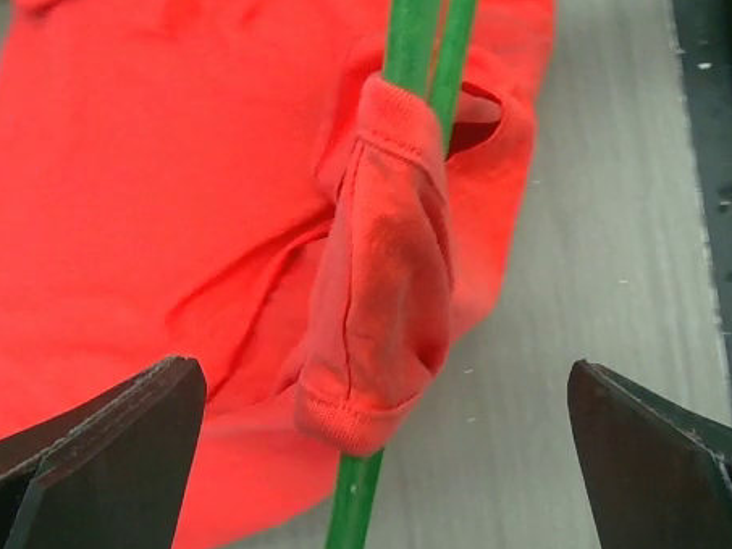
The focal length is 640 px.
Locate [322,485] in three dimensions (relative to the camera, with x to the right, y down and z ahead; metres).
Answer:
(-0.031, 0.153, 0.456)

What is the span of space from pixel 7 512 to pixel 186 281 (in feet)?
1.445

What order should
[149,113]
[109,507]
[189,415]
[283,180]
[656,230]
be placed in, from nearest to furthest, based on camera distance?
1. [109,507]
2. [189,415]
3. [656,230]
4. [283,180]
5. [149,113]

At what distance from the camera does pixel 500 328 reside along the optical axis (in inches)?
17.74

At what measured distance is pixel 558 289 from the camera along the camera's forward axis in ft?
1.452

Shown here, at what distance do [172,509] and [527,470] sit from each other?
13.94 inches

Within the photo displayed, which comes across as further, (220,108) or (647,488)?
(220,108)

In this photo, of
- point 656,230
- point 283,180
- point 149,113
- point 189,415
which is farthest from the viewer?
point 149,113

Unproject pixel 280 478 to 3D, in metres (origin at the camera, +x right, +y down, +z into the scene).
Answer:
(-0.063, 0.151, 0.466)

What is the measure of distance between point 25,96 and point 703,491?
0.614m

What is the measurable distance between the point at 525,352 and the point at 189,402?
1.114 feet

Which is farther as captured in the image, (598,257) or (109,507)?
(598,257)

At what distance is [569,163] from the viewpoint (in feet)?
1.473

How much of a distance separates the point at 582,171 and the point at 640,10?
12.3 centimetres

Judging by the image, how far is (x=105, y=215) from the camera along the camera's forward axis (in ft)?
1.750

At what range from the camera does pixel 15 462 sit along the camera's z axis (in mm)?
87

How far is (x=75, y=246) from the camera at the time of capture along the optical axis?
538 mm

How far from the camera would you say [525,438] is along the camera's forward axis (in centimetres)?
43.9

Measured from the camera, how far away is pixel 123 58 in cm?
53.6

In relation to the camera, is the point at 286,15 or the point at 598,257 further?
the point at 286,15

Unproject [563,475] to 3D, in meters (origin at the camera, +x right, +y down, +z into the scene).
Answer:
(0.138, 0.140, 0.430)

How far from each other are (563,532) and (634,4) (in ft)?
1.238

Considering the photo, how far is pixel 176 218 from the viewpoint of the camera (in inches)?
20.32
